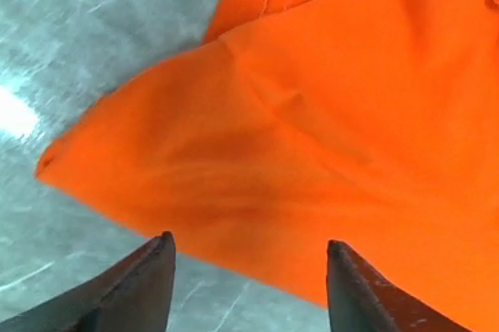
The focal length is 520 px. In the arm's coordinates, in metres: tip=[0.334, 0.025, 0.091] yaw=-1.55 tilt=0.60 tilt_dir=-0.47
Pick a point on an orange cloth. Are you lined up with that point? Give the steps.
Orange cloth: pixel (441, 79)
Spot straight below the gripper: (203, 172)
Gap right in the picture ≈ 0.108 m
Gap up in the picture ≈ 0.035 m
Picture right, in the arm's axes = (cos(yaw), sin(yaw)) = (cos(-1.55), sin(-1.55)) = (0.021, -1.000)
Picture up, in the arm's axes = (-sin(yaw), cos(yaw)) = (1.000, 0.021)
Move = gap right × picture right + gap up × picture up = 0.108 × (0.021, -1.000) + 0.035 × (1.000, 0.021) = (0.037, -0.107) m
New position = tip + move = (0.334, 0.025) + (0.037, -0.107) = (0.371, -0.082) m
Length of the move = √(0.037² + (-0.107)²) = 0.113 m
Lined up (within 0.02 m)? 0.113 ≥ 0.02, so no
